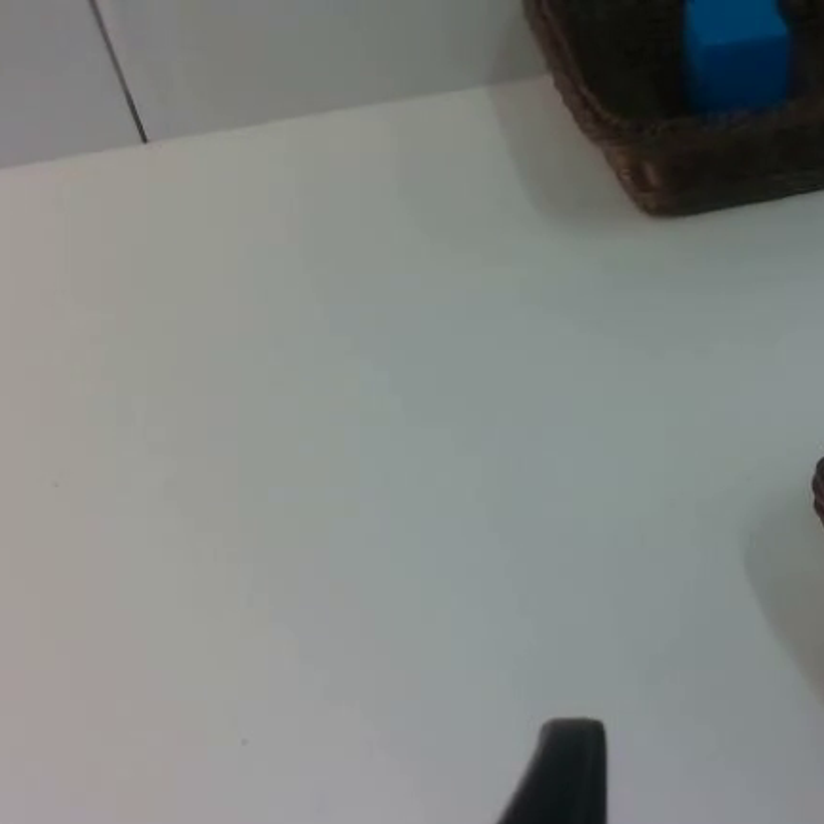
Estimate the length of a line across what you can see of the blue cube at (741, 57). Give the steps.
Real size ≈ 5.8 cm
Opposite edges: (686, 57), (790, 57)
Size in pixels = 790 - 686 = 104 px
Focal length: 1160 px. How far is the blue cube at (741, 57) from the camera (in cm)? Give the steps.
Distance = focal length × real size / size in pixels = 1160 × 5.8 / 104 = 64.7 cm
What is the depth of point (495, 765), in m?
0.441
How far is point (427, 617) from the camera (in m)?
0.486
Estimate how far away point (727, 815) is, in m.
0.424
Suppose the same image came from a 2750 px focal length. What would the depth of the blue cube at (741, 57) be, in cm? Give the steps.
Distance = focal length × real size / size in pixels = 2750 × 5.8 / 104 = 153.4 cm
